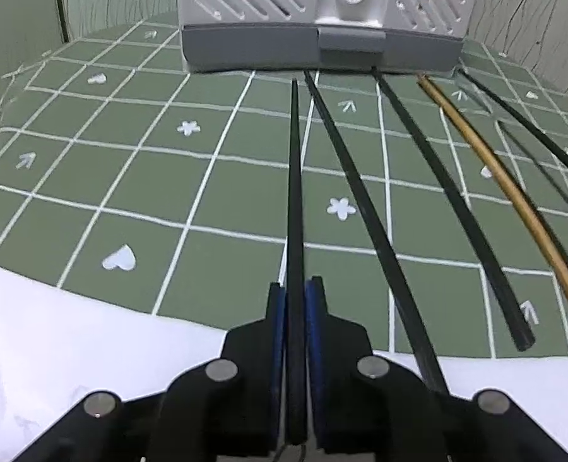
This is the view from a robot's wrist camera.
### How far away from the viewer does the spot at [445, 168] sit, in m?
0.220 m

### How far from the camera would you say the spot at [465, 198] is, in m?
0.205 m

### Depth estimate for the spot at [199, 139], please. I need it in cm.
22.3 cm

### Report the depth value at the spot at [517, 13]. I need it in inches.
22.5 in

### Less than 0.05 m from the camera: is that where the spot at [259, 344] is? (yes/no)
no

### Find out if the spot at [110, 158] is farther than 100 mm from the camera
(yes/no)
yes

